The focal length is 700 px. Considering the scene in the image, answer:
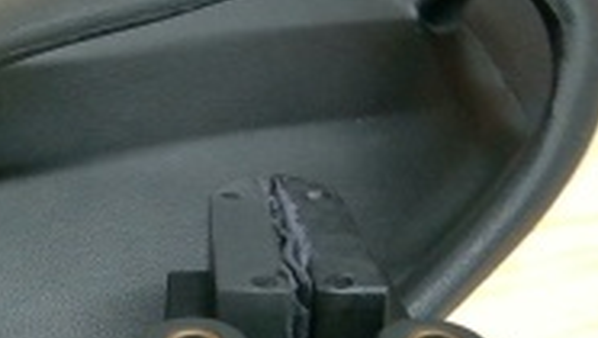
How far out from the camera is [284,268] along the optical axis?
8.3 centimetres

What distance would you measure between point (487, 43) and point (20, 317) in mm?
145

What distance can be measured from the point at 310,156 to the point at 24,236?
0.237 feet

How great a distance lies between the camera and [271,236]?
0.091m

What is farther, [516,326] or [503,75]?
[503,75]

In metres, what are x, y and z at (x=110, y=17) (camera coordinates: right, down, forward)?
(-0.027, -0.022, 0.099)

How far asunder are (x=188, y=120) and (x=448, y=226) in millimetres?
70

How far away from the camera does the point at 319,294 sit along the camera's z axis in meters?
0.079

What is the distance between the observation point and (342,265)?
84 mm

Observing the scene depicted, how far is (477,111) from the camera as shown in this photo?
0.197 m

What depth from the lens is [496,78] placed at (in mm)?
204

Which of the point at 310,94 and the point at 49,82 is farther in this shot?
the point at 310,94

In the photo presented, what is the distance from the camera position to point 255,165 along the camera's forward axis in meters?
0.169

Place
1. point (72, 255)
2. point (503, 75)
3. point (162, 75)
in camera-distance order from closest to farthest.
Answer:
point (72, 255)
point (162, 75)
point (503, 75)

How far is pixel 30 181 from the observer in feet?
0.473

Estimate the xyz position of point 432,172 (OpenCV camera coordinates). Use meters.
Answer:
(0.033, 0.001, 0.184)

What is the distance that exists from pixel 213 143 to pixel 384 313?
94mm

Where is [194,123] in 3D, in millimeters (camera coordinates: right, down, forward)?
(-25, -11, 167)

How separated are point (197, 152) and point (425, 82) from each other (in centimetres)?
6.7

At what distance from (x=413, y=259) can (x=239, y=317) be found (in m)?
0.100

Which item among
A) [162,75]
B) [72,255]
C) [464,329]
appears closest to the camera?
[464,329]

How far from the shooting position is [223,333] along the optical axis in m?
0.074
